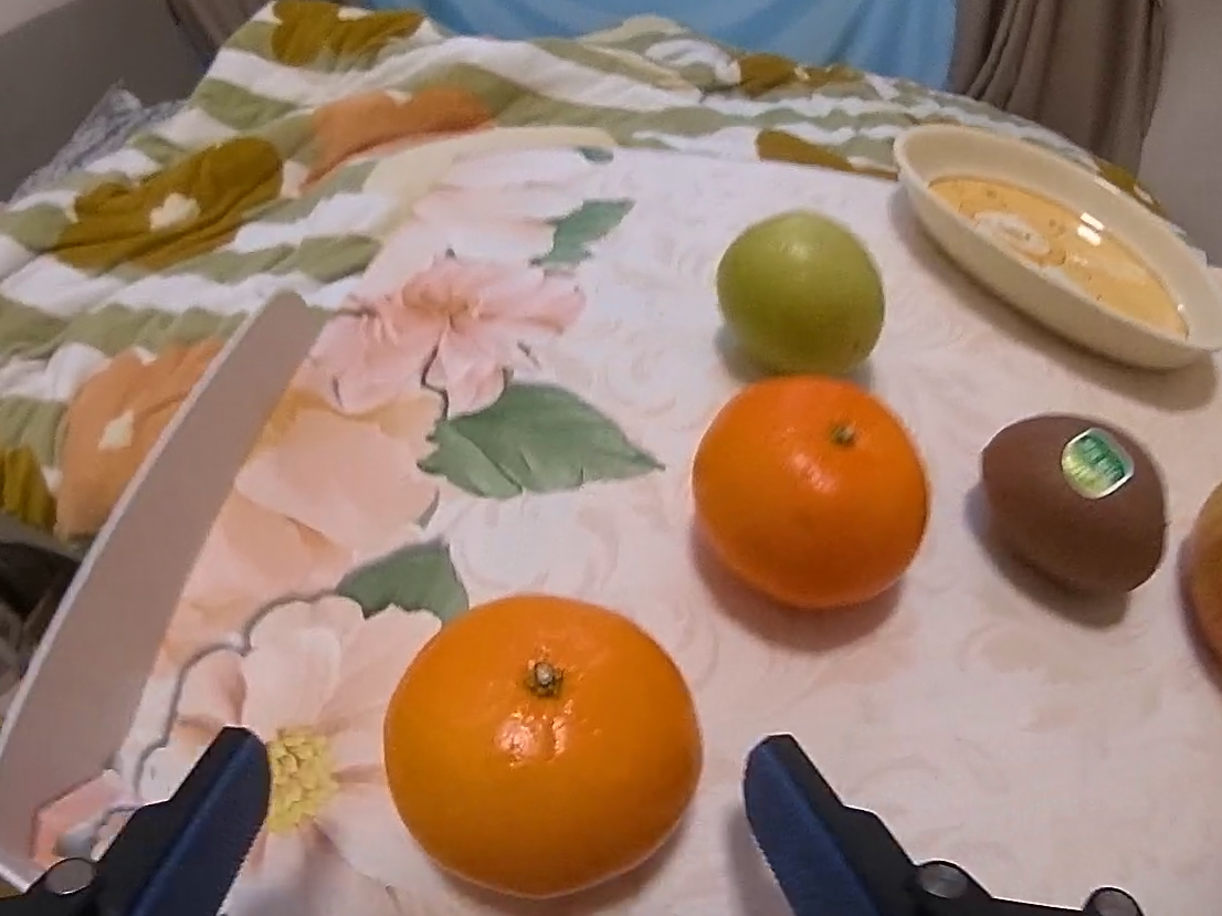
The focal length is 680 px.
<question>Looking at this photo, which side of the kiwi holds the green apple, right or left?
1: left
2: right</question>
<answer>1: left</answer>
<question>To keep a tool well away from the big orange seen at (541, 743), on which side of the green apple should it wait, right or left in the image?
1: left
2: right</question>
<answer>2: right</answer>
<question>Reading the image line by line, starting at the top like a page of text, which of the big orange seen at (541, 743) or the green apple comes earlier?
1: the green apple
2: the big orange</question>
<answer>1: the green apple</answer>
<question>Sharing only one half of the picture, left or right, which half would mostly leave out the kiwi?
1: right
2: left</question>
<answer>2: left</answer>
